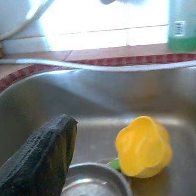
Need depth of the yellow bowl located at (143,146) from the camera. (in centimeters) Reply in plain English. The yellow bowl located at (143,146) sits 32.2 cm from the camera.
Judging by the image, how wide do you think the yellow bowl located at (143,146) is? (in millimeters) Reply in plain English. The estimated width of the yellow bowl located at (143,146) is 99 mm.
